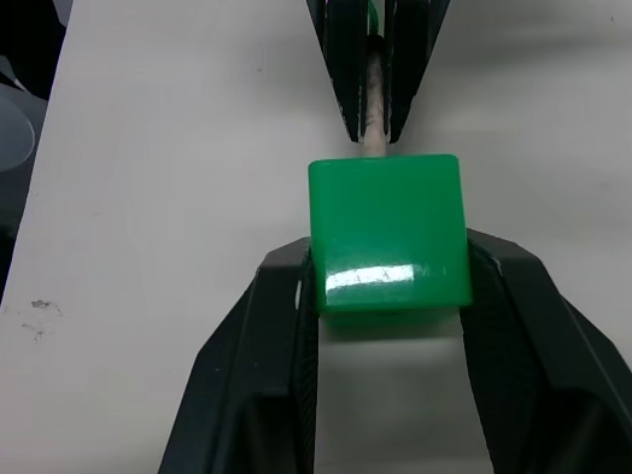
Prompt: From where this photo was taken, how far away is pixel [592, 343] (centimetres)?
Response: Measured from the camera, pixel [592, 343] is 6.2 centimetres away.

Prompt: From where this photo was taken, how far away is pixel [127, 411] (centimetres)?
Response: Measured from the camera, pixel [127, 411] is 10.0 centimetres away.

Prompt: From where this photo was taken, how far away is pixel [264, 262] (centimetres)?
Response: Measured from the camera, pixel [264, 262] is 8.3 centimetres away.

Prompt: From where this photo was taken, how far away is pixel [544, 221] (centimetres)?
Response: Measured from the camera, pixel [544, 221] is 10.7 centimetres away.

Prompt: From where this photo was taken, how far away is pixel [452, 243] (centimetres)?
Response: Measured from the camera, pixel [452, 243] is 8.2 centimetres away.

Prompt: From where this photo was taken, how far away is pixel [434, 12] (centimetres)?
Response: Measured from the camera, pixel [434, 12] is 9.2 centimetres away.

